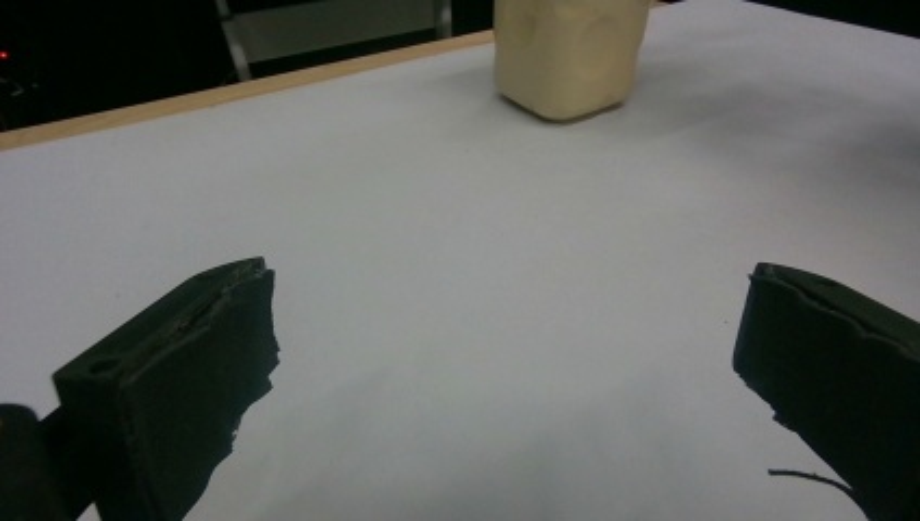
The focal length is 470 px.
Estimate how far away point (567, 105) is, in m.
0.32
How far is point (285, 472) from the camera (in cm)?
15.0
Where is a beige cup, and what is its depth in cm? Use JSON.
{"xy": [567, 40], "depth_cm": 28.6}
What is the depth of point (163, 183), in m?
0.28
